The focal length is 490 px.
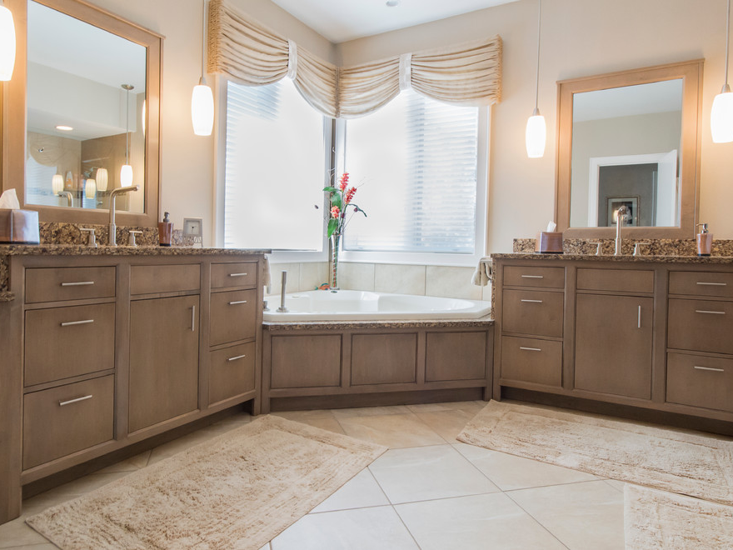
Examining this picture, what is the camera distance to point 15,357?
1.60 m

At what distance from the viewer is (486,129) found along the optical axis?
3.54m

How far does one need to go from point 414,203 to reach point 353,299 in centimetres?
89

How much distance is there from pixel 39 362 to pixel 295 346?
1.25 m

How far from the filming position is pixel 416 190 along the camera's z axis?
3.86m

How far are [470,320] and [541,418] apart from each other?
0.67 metres

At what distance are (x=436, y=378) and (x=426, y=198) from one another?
5.00 ft

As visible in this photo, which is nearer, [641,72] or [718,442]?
[718,442]

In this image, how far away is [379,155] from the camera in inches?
157

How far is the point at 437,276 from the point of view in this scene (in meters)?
3.70

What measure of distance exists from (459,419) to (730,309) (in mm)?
1441

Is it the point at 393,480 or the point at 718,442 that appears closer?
the point at 393,480

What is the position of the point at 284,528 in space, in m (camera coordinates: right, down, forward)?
(-0.26, 0.81, 1.58)

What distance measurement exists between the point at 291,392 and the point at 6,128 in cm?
177

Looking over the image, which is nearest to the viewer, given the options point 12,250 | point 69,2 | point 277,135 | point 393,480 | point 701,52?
point 12,250

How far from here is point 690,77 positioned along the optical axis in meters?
2.85

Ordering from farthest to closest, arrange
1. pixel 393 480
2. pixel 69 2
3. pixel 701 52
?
pixel 701 52
pixel 69 2
pixel 393 480

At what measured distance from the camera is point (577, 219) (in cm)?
318

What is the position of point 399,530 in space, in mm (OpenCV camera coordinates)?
(107, 828, 1592)

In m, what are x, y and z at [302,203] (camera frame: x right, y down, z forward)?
(-0.49, -0.55, 3.81)

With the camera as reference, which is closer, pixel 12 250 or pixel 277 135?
pixel 12 250

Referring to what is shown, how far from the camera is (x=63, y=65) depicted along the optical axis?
2.28m

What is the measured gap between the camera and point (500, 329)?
295 centimetres
